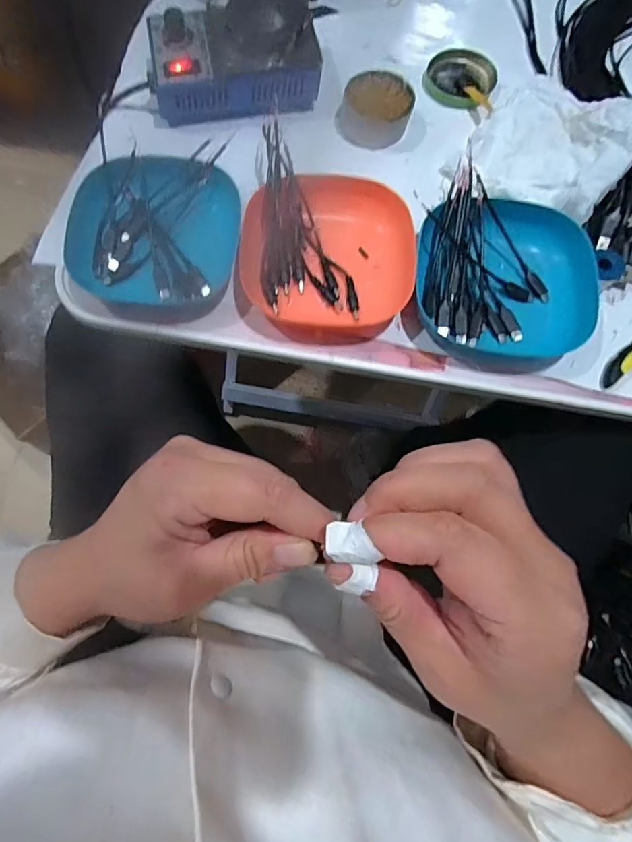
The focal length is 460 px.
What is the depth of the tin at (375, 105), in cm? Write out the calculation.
Edge pixels: (337, 110), (412, 110)
Actual size: about 7.1 cm
Apparent size = 412 - 337 = 75 px
Distance = focal length * actual size / apparent size = 460 * 7.1 / 75 = 43.5 cm
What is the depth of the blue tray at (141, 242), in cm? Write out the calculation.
Edge pixels: (64, 233), (239, 232)
Actual size: about 14.9 cm
Apparent size = sqrt((239 - 64)^2 + (233 - 232)^2) = 175 px
Distance = focal length * actual size / apparent size = 460 * 14.9 / 175 = 39.2 cm
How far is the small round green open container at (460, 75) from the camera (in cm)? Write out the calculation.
Edge pixels: (422, 79), (497, 79)
Actual size: about 7.3 cm
Apparent size = 497 - 422 = 75 px
Distance = focal length * actual size / apparent size = 460 * 7.3 / 75 = 44.8 cm
